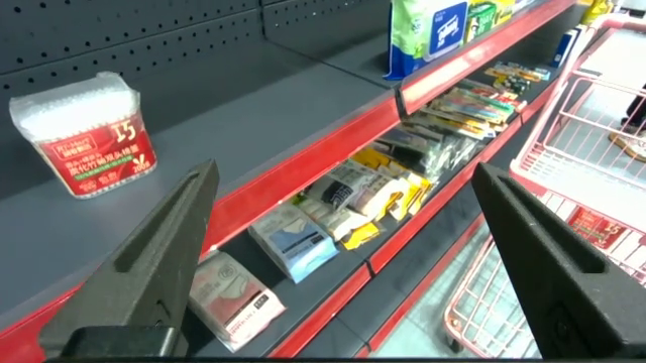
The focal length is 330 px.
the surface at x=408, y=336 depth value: 111.1 centimetres.
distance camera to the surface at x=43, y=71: 42.5 centimetres.
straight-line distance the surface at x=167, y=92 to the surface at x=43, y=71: 14.5 centimetres.
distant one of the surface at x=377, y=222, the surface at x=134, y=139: The surface at x=377, y=222.
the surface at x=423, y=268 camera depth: 116.2 centimetres.
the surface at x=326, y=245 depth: 72.4 centimetres.
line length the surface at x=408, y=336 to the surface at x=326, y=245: 60.7 centimetres.
